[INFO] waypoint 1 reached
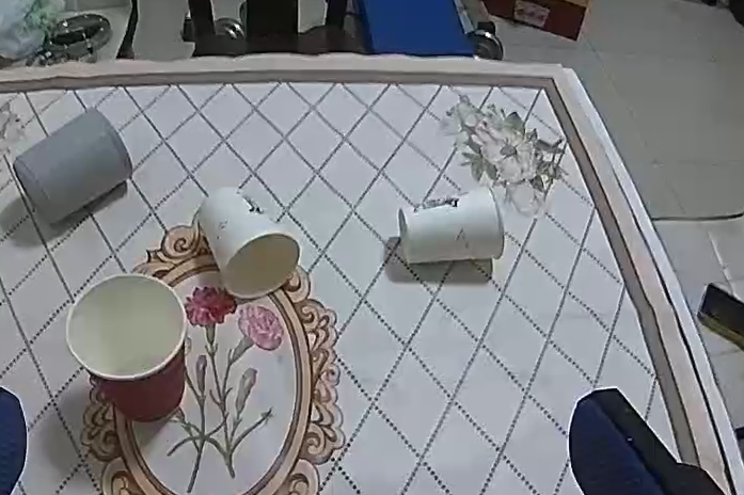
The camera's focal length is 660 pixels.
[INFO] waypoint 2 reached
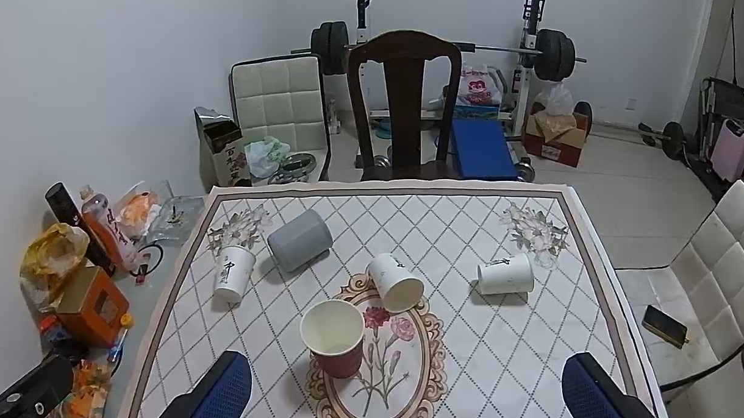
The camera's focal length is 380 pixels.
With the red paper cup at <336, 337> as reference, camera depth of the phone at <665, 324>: farther.
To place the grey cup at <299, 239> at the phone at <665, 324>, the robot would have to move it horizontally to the right in the image.
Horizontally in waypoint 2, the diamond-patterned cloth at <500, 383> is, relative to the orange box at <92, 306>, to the right.
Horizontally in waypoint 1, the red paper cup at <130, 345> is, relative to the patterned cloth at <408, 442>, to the left.
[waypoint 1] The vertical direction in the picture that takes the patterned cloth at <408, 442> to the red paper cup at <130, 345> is up.
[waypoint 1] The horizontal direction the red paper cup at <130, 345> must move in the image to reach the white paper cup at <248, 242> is right.
